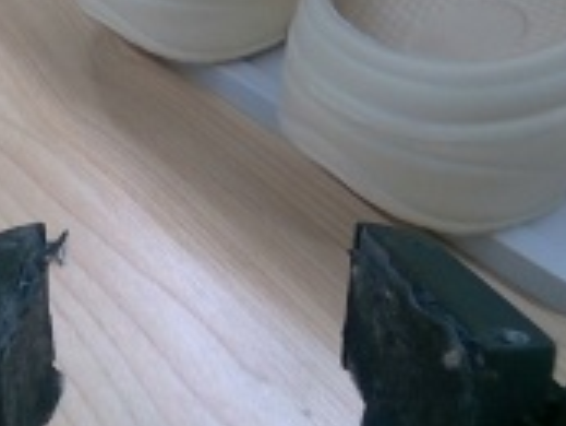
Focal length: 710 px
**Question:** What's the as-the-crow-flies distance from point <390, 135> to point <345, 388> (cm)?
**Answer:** 6.6 cm

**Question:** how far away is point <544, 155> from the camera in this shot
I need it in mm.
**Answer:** 187 mm

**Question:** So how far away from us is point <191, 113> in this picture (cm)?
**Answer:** 25.3 cm

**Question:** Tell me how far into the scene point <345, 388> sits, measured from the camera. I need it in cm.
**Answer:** 19.0 cm

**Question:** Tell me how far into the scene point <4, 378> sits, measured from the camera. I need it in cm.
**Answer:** 6.9 cm

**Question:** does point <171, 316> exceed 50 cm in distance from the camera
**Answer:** no

